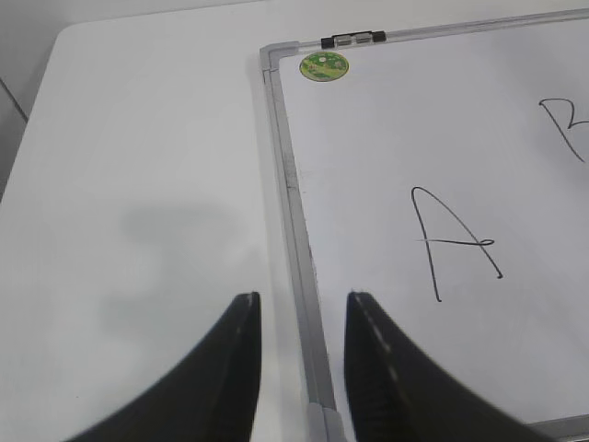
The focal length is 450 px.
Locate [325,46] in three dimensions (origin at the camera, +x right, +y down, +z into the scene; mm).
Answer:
(39, -200, 569)

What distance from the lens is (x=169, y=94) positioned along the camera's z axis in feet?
1.727

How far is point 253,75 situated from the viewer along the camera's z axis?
0.542 metres

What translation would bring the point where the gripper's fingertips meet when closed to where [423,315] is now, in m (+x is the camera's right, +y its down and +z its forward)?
(0.095, 0.047, 0.224)

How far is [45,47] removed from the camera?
636 millimetres

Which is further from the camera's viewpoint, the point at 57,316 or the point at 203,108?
the point at 203,108

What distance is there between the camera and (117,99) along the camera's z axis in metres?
0.524

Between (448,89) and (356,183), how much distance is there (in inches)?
6.96

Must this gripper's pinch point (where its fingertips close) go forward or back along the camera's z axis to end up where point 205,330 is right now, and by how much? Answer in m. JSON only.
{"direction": "forward", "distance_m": 0.225}

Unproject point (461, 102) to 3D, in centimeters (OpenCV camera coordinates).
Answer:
(18.1, -11.2, 49.4)

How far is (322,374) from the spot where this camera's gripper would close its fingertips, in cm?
21.7

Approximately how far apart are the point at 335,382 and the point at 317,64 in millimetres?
375

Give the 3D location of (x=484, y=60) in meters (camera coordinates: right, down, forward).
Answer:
(0.224, -0.172, 0.539)

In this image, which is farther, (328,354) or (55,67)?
(55,67)

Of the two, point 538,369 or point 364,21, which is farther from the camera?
point 364,21

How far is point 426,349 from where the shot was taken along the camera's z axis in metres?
0.328

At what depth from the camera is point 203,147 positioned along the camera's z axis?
1.537 feet

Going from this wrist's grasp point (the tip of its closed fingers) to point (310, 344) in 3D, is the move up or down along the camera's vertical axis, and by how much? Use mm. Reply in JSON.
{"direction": "down", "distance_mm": 67}

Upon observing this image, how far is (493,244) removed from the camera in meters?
0.381

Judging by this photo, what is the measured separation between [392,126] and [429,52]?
0.478ft

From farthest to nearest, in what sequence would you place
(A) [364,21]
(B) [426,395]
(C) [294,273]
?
1. (A) [364,21]
2. (C) [294,273]
3. (B) [426,395]

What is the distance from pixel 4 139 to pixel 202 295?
44.3 centimetres

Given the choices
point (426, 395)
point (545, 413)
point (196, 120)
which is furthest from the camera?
point (196, 120)

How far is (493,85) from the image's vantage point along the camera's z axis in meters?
0.511

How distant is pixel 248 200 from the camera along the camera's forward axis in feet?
1.386

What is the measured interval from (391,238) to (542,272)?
0.391 ft

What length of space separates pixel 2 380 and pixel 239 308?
1.030 ft
